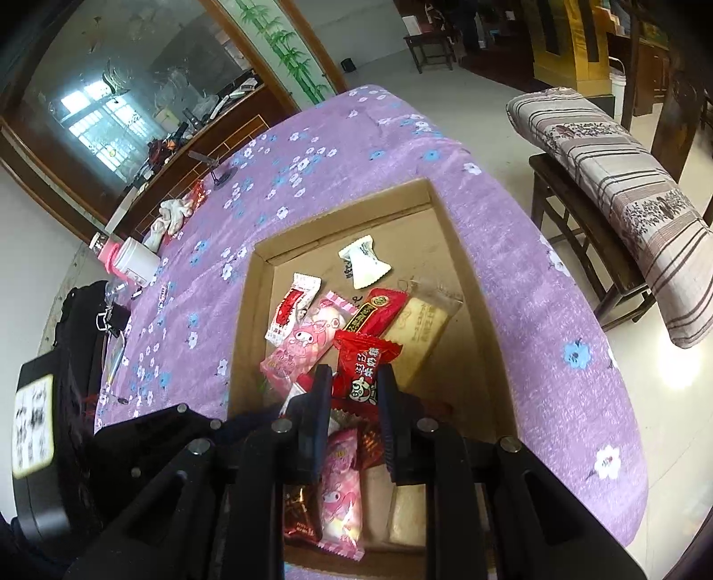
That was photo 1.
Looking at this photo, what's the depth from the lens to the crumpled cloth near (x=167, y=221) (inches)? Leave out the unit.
23.6
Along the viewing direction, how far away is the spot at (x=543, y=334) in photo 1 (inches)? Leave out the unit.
6.1
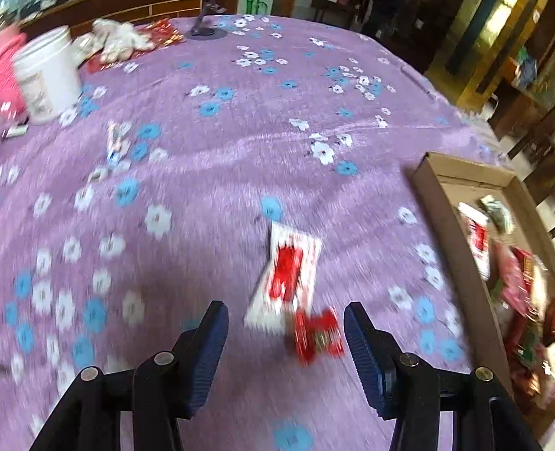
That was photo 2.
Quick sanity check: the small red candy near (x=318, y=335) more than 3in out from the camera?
yes
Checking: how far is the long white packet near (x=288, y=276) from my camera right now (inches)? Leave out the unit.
6.7
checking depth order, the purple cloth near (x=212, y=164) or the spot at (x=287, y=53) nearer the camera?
purple cloth near (x=212, y=164)
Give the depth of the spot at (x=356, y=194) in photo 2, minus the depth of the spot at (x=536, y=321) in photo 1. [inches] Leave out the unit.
2.6
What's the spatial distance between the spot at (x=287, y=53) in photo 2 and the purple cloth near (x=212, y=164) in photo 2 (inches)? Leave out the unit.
11.7
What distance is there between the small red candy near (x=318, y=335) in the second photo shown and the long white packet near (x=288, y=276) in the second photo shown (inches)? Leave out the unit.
1.7
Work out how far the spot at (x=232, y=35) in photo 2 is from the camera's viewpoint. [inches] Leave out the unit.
15.9
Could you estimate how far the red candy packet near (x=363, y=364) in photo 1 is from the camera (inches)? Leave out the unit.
4.8
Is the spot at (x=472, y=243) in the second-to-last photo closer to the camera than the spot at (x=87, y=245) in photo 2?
no
